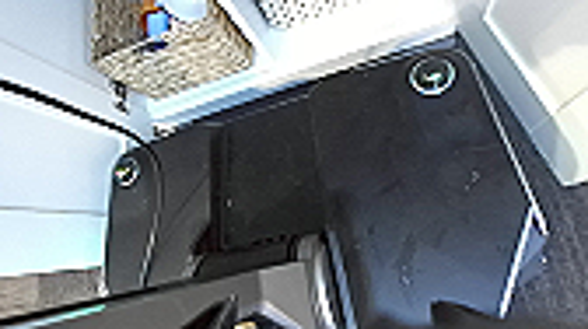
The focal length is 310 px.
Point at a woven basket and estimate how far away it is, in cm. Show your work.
Position in the image: (208, 54)
Opposite edges: (92, 49), (250, 49)
Size in the image = 250 - 92 = 158 px
Real size ~ 36.9 cm
Distance from the camera = focal length * real size / size in the image = 310 * 36.9 / 158 = 72.4 cm
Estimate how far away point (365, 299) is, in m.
0.375
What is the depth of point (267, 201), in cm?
49.2
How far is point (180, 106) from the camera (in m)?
0.795
